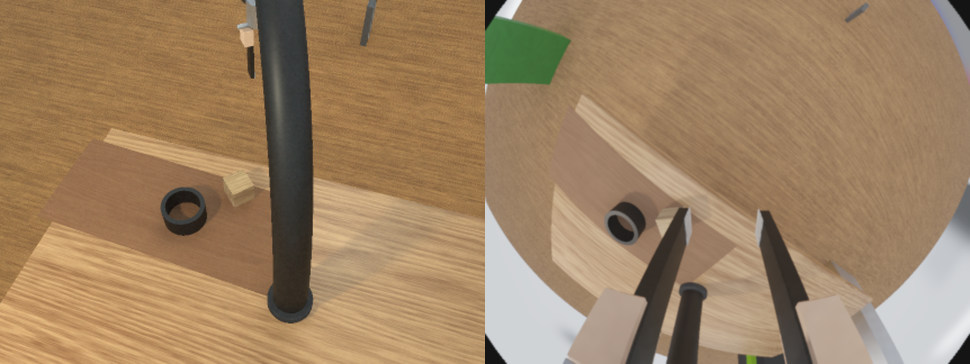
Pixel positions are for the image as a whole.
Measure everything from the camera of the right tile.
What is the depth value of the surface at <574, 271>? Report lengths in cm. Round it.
50cm.

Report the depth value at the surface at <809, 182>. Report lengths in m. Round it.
Estimated at 1.18m.

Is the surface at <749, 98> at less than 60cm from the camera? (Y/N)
N

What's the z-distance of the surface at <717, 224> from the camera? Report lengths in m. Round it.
Around 0.40m.

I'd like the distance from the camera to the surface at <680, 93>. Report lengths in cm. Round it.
Roughly 99cm.

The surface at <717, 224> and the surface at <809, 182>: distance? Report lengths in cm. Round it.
Roughly 100cm.

